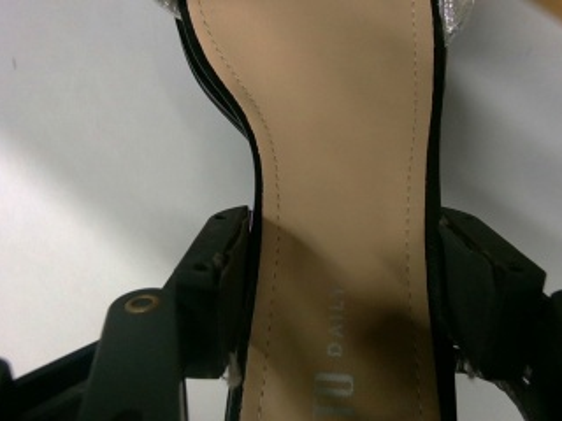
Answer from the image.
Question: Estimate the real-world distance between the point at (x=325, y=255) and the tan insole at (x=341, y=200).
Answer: 1.2 cm

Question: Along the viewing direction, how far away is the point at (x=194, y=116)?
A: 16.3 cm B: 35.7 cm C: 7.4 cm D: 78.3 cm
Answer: A

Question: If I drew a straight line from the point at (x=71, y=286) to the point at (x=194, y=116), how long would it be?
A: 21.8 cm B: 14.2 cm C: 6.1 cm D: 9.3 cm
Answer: D

